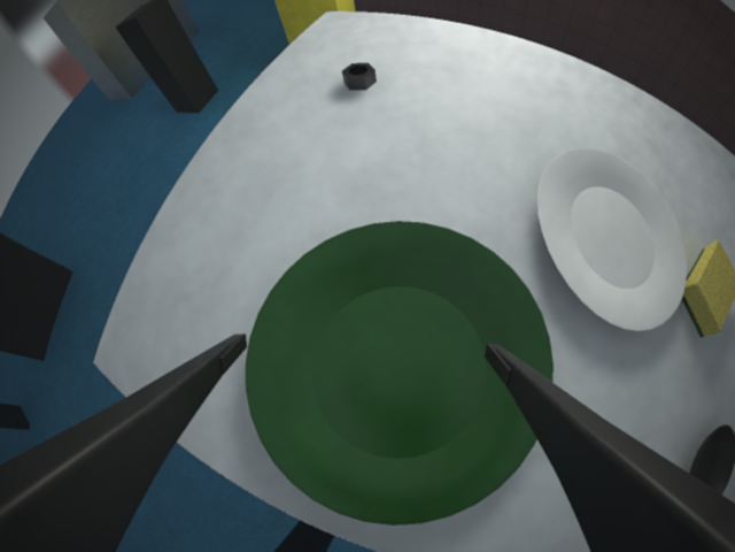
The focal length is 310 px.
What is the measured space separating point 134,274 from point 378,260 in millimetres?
293

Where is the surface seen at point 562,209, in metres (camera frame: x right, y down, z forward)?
(0.191, -0.065, 0.258)

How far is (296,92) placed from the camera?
1.198 feet

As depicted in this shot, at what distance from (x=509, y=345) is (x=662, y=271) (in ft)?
0.69

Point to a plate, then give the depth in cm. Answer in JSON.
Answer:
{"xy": [394, 373], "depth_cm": 23.5}

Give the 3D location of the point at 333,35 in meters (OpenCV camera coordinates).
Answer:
(-0.058, -0.409, 0.415)

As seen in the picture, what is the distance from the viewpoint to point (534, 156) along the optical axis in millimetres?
292

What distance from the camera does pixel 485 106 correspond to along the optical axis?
1.058 feet

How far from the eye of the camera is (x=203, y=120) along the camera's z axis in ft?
4.21

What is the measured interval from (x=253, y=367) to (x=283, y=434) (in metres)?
0.06

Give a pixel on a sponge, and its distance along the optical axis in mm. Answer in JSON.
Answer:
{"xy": [708, 290], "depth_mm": 185}

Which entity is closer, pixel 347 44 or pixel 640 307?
pixel 640 307

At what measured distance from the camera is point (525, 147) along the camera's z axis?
297 millimetres

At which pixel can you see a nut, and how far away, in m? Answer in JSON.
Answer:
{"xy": [361, 79], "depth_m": 0.334}

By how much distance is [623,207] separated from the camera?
0.26 meters

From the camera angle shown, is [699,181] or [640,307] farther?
[699,181]

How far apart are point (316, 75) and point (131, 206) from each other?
1.32 metres

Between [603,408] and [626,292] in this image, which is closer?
[603,408]

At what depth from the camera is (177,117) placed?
4.400ft

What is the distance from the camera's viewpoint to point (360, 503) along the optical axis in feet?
0.62
